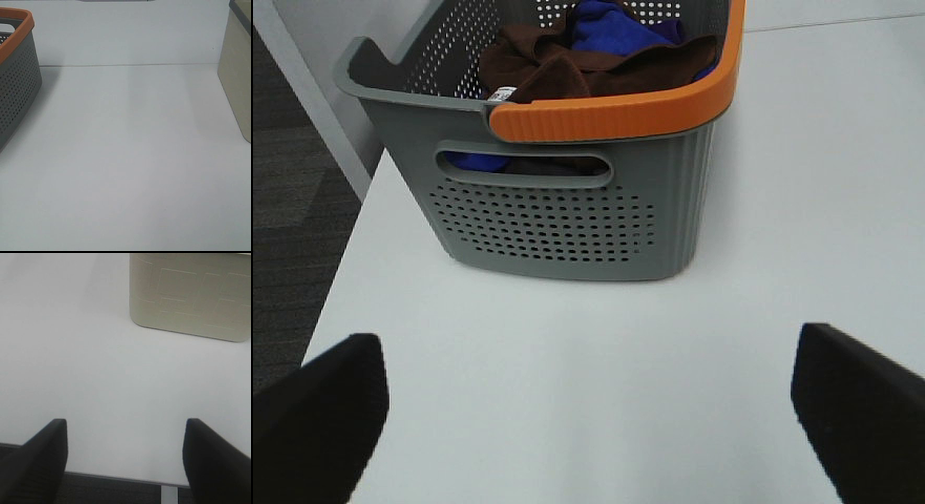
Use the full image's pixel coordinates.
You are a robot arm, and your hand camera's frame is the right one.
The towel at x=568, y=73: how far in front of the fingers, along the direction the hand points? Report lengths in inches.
15.4 inches
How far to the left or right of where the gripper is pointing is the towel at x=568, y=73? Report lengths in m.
left: 0.011 metres
